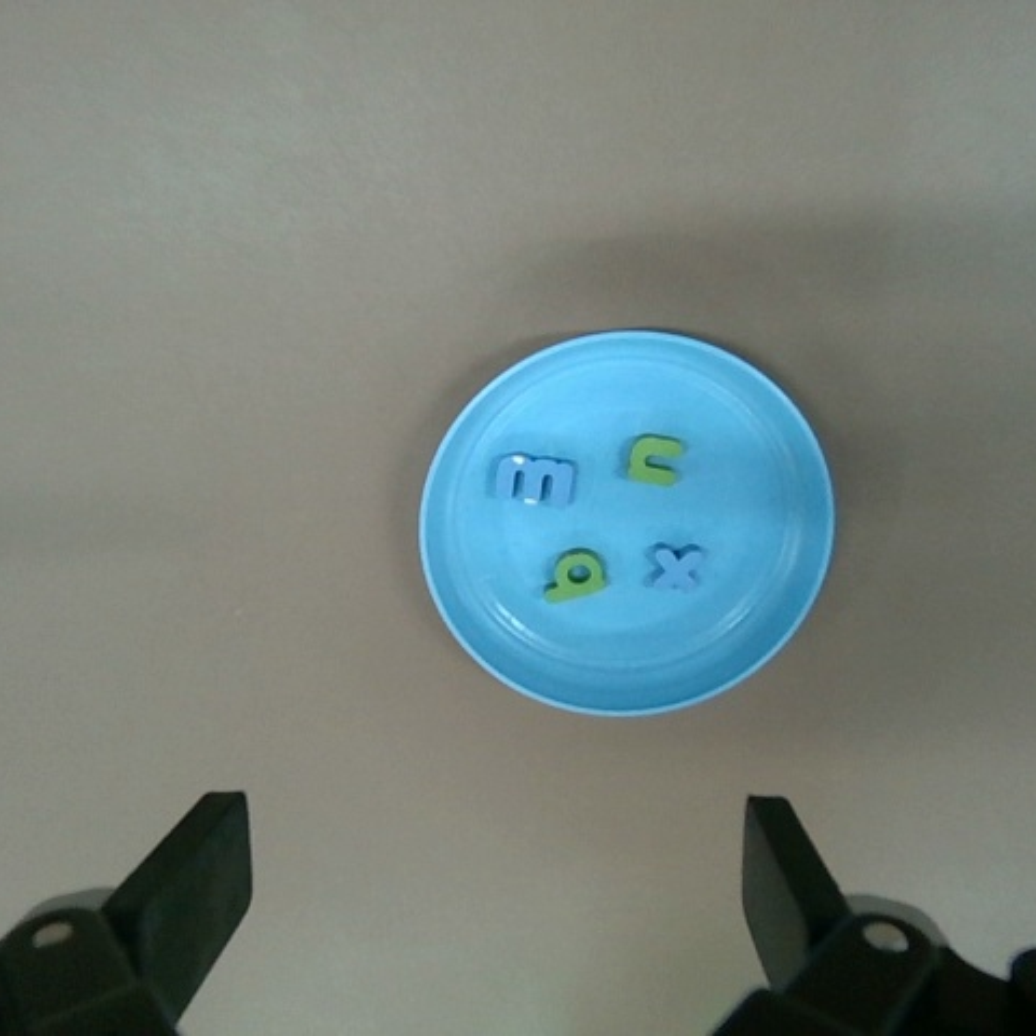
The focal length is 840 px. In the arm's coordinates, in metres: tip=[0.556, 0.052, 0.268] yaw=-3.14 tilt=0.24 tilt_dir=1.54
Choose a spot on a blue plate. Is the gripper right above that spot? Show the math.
Blue plate: pixel (631, 501)
Spot straight below the gripper: (530, 483)
Gap right in the picture ≈ 0.051 m
Gap up in the picture ≈ -0.012 m
Picture right, in the arm's axes = (cos(yaw), sin(yaw)) = (cos(-3.14), sin(-3.14)) = (-1.000, -0.002)
Picture up, in the arm's axes = (-sin(yaw), cos(yaw)) = (0.002, -1.000)
Move = gap right * picture right + gap up * picture up = 0.051 * (-1.000, -0.002) + (-0.012) * (0.002, -1.000) = (-0.051, 0.012) m
New position = tip + move = (0.556, 0.052) + (-0.051, 0.012) = (0.505, 0.064) m
Length of the move = sqrt((-0.051)^2 + 0.012^2) = 0.052 m
Lined up (within 0.02 m)? 0.052 >= 0.02, so no
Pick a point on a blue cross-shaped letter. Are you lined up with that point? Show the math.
Blue cross-shaped letter: pixel (678, 562)
Spot straight below the gripper: (530, 483)
Gap right in the picture ≈ 0.075 m
Gap up in the picture ≈ -0.043 m
Picture right, in the arm's axes = (cos(yaw), sin(yaw)) = (cos(-3.14), sin(-3.14)) = (-1.000, -0.002)
Picture up, in the arm's axes = (-sin(yaw), cos(yaw)) = (0.002, -1.000)
Move = gap right * picture right + gap up * picture up = 0.075 * (-1.000, -0.002) + (-0.043) * (0.002, -1.000) = (-0.075, 0.043) m
New position = tip + move = (0.556, 0.052) + (-0.075, 0.043) = (0.481, 0.095) m
Length of the move = sqrt((-0.075)^2 + 0.043^2) = 0.086 m
Lined up (within 0.02 m)? 0.086 >= 0.02, so no
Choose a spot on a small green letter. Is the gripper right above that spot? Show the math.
Small green letter: pixel (577, 566)
Spot straight below the gripper: (530, 483)
Gap right in the picture ≈ 0.023 m
Gap up in the picture ≈ -0.047 m
Picture right, in the arm's axes = (cos(yaw), sin(yaw)) = (cos(-3.14), sin(-3.14)) = (-1.000, -0.002)
Picture up, in the arm's axes = (-sin(yaw), cos(yaw)) = (0.002, -1.000)
Move = gap right * picture right + gap up * picture up = 0.023 * (-1.000, -0.002) + (-0.047) * (0.002, -1.000) = (-0.023, 0.047) m
New position = tip + move = (0.556, 0.052) + (-0.023, 0.047) = (0.533, 0.099) m
Length of the move = sqrt((-0.023)^2 + 0.047^2) = 0.052 m
Lined up (within 0.02 m)? 0.052 >= 0.02, so no
